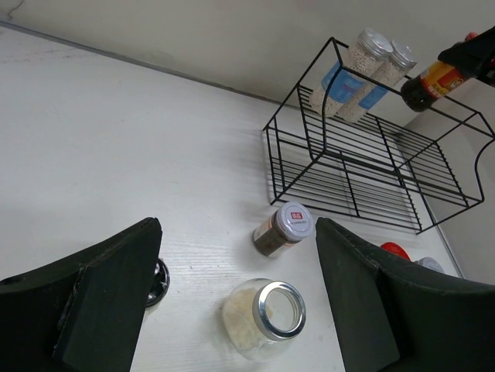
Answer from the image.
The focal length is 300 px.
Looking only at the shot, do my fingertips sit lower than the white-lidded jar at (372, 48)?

Yes.

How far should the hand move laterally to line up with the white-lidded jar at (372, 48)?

Right: 19.4 cm.

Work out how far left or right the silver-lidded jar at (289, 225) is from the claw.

Right: 6.6 cm.

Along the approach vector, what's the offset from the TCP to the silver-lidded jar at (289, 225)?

16.0 cm.

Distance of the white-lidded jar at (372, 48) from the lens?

45.6 cm.

